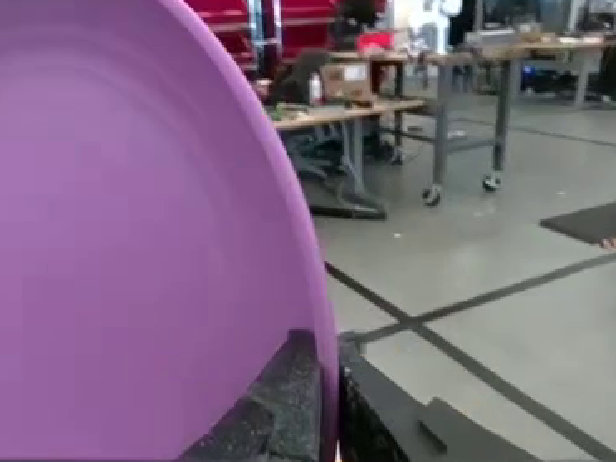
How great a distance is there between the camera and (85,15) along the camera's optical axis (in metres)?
0.13

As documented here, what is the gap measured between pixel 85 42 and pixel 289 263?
77 mm

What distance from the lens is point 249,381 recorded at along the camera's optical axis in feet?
0.42

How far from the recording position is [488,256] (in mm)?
2774

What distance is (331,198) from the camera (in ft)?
12.10

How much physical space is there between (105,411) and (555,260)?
9.396 ft

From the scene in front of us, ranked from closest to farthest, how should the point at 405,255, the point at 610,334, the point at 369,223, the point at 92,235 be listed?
the point at 92,235 → the point at 610,334 → the point at 405,255 → the point at 369,223

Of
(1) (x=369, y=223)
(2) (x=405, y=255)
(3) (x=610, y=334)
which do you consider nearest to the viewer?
(3) (x=610, y=334)

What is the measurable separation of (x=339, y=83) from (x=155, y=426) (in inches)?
134.40

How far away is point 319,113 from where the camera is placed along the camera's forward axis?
10.345 feet

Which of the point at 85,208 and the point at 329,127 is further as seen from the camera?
the point at 329,127

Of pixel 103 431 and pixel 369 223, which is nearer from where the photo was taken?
pixel 103 431

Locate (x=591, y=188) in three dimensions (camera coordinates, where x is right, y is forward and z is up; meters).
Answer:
(1.828, 3.665, 0.269)

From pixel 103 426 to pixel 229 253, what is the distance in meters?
0.06

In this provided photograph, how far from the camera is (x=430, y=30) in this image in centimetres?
313.4

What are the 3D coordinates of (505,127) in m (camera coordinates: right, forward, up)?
(1.305, 3.750, 0.688)

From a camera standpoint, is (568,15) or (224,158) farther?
(568,15)

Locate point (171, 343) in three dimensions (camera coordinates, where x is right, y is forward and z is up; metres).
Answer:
(-0.036, 0.138, -0.030)

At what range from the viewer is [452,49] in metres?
3.23

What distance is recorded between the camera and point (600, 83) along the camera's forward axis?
18.482 feet

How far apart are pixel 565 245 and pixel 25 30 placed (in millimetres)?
3056

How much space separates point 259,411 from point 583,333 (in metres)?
2.32

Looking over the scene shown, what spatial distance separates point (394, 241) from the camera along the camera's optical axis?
9.885 ft
